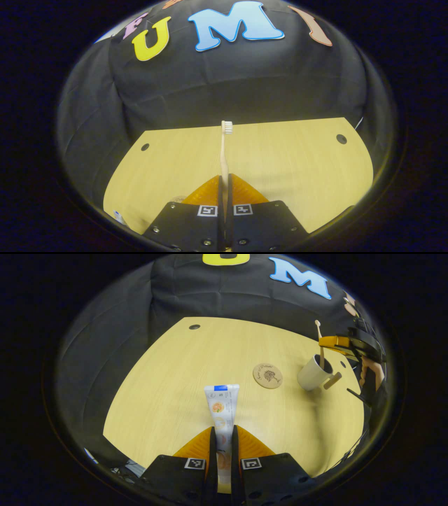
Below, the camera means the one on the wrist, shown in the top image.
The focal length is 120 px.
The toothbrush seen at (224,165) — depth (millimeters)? 150 millimeters.
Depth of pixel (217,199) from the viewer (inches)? 3 inches.
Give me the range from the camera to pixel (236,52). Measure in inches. 13 inches.
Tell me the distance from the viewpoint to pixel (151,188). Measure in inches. 10 inches.
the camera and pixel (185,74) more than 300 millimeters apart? Yes.
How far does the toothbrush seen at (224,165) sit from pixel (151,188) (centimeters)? 30 centimeters.
